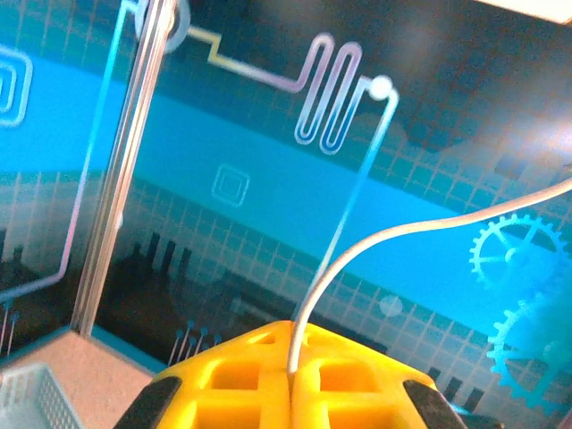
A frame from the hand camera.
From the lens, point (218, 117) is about 715 mm away.
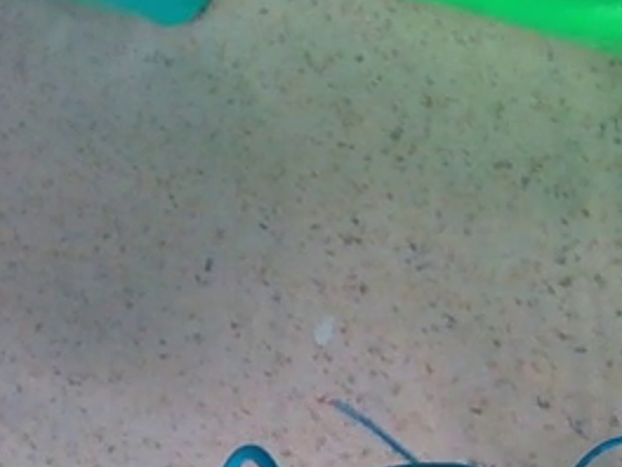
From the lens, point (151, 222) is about 373 mm away.
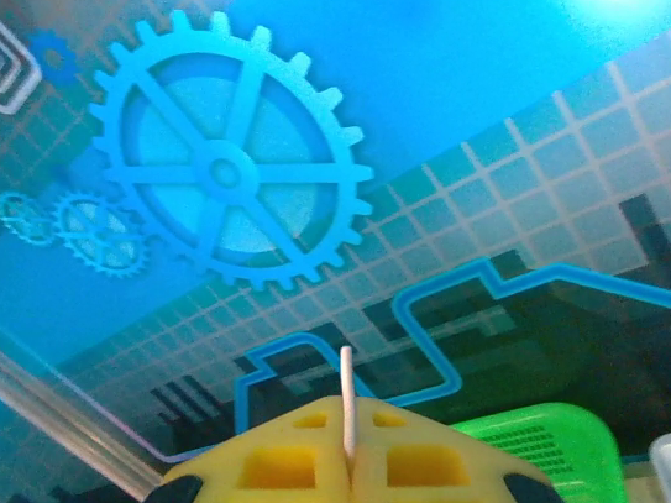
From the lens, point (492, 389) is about 533 mm away.
